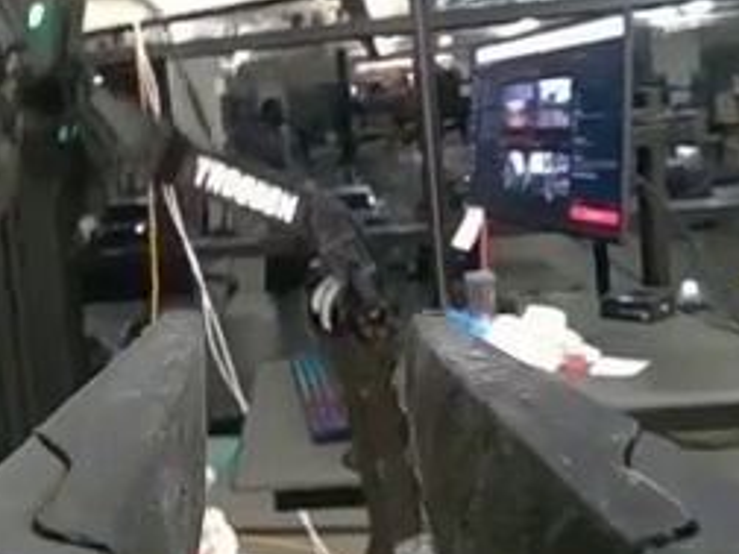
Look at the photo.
With the surface at (356, 373) set to zero depth, the surface at (658, 388) sits at 0.6 metres.
The distance from the camera to the surface at (728, 95) is 3.7 metres.
From the viewpoint of this photo, the surface at (470, 24) is 3.6 metres away.
The real-world distance between the surface at (473, 326) and the surface at (470, 24) is approximately 2.3 metres.
By my estimate, the surface at (359, 92) is 3.6 metres from the camera.
